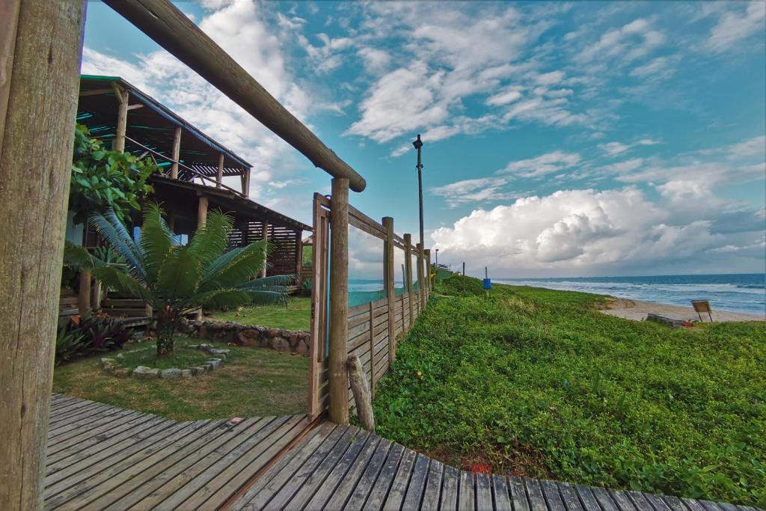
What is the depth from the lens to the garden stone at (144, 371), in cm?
482.0
